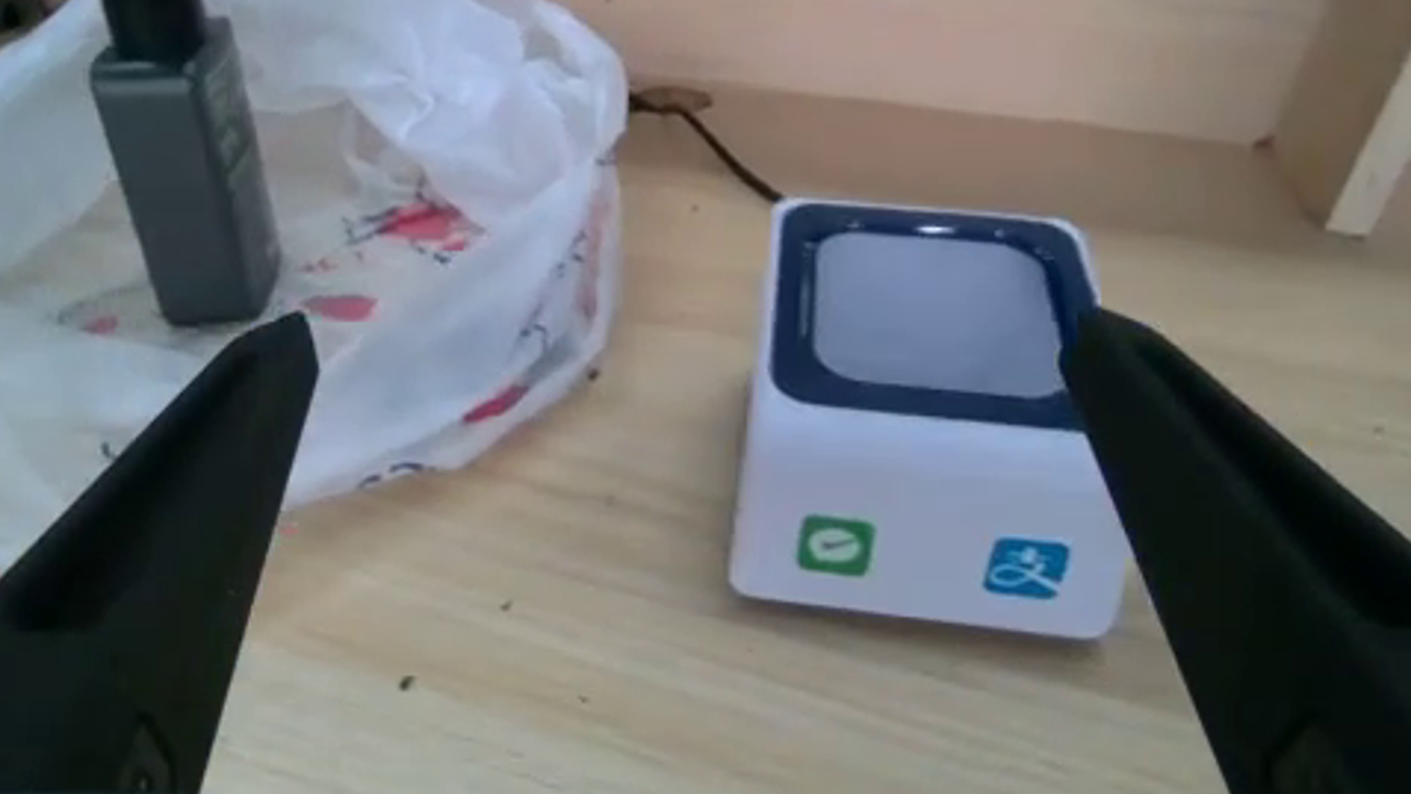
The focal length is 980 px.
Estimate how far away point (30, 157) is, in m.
0.377
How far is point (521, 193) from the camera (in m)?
0.435
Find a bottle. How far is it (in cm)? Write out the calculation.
Pixel: (166, 72)
Edges: (106, 140), (250, 107)
Apparent size = √((250 - 106)² + (140 - 107)²) = 148 px
Physical size ≈ 5.3 cm
Distance from the camera = focal length × physical size / apparent size = 980 × 5.3 / 148 = 35.1 cm
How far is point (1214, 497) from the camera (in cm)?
9.1
